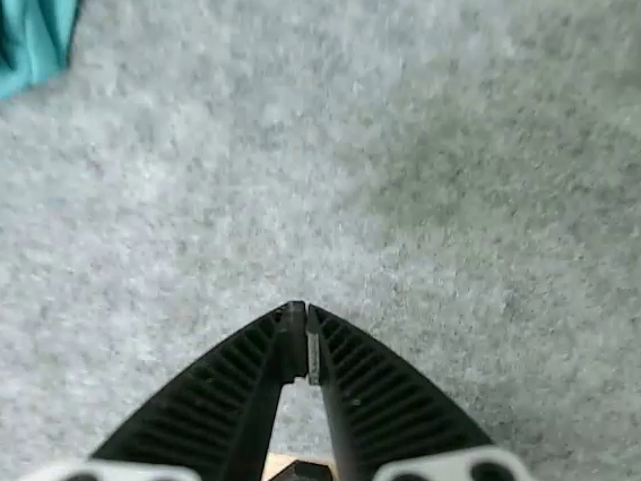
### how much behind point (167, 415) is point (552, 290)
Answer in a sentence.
Subtracting the depth of point (167, 415) from that of point (552, 290) gives 7.2cm.

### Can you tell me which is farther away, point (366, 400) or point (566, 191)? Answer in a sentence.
Depth comparison of point (366, 400) and point (566, 191): the farther is point (566, 191).

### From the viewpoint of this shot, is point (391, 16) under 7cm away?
no

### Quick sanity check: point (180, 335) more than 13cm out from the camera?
yes

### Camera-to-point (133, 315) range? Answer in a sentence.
Seen from the camera, point (133, 315) lies at a depth of 17.0cm.

